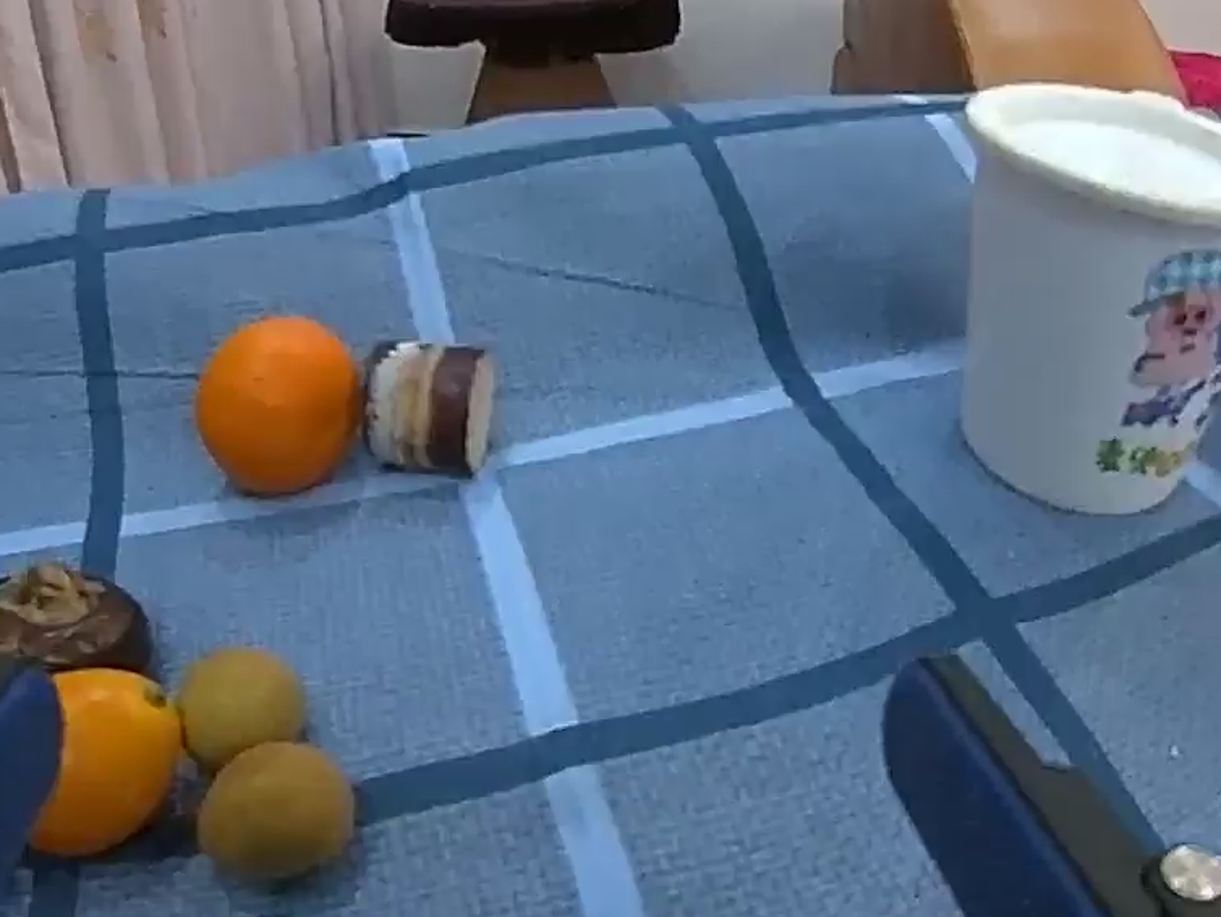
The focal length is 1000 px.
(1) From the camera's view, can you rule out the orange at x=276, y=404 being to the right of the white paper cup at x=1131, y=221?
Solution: yes
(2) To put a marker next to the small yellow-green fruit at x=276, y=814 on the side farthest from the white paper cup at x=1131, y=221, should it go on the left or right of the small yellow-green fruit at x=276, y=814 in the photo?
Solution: left
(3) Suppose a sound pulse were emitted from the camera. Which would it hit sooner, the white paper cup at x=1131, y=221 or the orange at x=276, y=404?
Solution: the white paper cup
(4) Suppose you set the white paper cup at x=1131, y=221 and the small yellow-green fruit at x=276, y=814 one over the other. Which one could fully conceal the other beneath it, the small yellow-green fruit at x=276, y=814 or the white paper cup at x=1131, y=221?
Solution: the white paper cup
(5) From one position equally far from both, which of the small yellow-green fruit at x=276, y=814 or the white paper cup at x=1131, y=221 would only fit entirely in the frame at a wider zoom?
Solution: the white paper cup
